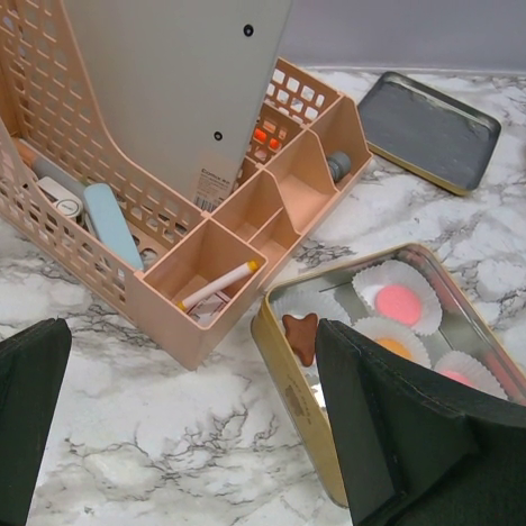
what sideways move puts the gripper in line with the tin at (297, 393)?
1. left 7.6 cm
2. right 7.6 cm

2. right 7.6 cm

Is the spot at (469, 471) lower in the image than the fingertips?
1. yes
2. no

1. yes

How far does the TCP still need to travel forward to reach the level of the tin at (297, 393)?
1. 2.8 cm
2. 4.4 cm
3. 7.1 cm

3. 7.1 cm

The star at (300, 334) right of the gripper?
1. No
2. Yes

2. Yes

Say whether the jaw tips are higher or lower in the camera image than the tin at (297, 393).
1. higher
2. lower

1. higher

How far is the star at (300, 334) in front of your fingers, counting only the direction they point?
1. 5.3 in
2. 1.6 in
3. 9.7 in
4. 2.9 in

1. 5.3 in

